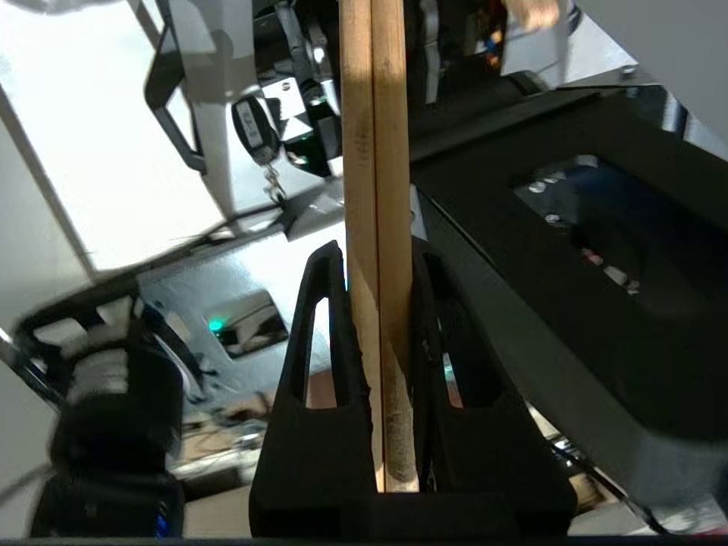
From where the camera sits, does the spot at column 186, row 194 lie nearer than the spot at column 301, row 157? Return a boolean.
False
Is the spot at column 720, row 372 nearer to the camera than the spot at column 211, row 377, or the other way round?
That's the spot at column 720, row 372.
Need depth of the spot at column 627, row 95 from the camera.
It's 0.363 m away.
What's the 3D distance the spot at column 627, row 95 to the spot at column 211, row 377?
It comes to 0.383 m.
